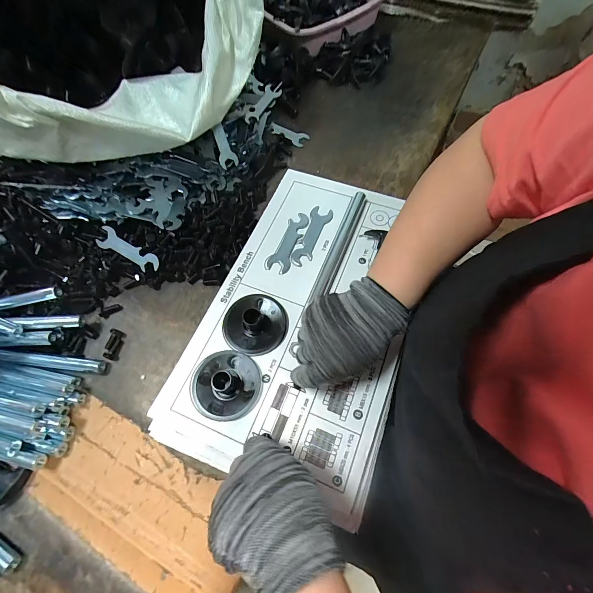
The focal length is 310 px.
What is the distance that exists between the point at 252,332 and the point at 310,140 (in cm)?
35.5

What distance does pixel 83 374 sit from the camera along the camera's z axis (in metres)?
0.364

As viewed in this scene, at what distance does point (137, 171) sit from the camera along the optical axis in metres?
0.442

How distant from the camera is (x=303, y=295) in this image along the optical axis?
376mm

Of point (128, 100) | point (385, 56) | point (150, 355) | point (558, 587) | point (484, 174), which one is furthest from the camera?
point (385, 56)

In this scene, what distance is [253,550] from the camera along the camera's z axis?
7.90 inches

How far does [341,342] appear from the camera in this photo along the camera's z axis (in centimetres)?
27.0

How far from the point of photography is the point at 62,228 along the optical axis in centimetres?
41.2

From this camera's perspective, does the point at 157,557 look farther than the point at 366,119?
No

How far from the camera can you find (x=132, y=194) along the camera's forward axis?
1.448 ft

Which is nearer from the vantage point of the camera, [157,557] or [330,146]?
[157,557]

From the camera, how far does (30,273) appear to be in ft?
1.292

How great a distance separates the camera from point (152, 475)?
32.0cm

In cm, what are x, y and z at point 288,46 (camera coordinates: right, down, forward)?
(-1.5, -45.7, 56.7)

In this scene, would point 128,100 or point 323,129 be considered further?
point 323,129

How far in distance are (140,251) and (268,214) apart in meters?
0.175

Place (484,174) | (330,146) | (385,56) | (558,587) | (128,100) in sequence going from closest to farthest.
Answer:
1. (558,587)
2. (484,174)
3. (128,100)
4. (330,146)
5. (385,56)

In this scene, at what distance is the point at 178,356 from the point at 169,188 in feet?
0.786

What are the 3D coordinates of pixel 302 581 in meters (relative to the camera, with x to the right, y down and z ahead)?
(0.003, 0.167, 0.181)

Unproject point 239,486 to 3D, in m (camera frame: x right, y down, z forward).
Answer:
(-0.041, 0.137, 0.224)

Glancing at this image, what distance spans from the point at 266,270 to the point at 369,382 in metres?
0.182

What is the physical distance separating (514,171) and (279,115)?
0.417m

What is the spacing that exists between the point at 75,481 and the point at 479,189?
0.487 meters
